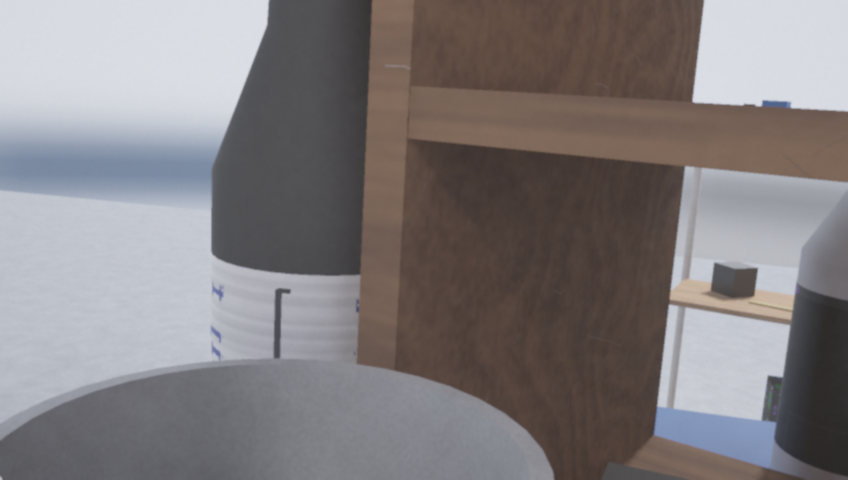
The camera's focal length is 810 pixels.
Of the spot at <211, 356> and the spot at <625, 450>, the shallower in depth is the spot at <211, 356>.
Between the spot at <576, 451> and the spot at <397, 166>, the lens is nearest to the spot at <397, 166>.
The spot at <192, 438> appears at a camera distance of 0.137 m.
